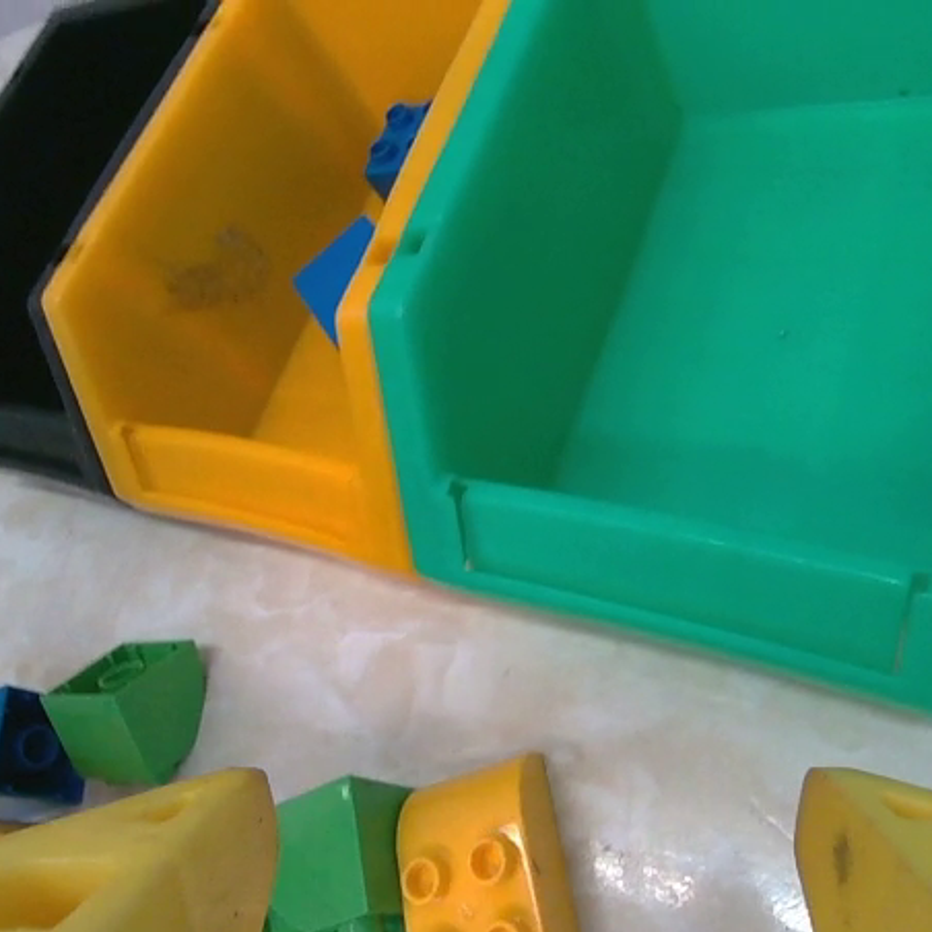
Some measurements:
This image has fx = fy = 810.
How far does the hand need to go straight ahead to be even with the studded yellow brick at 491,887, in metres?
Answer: 0.047 m
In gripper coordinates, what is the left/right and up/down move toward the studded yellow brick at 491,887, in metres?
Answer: 0.009 m left; 0.072 m down
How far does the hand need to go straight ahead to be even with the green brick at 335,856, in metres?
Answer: 0.054 m
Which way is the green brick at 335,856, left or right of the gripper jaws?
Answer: left
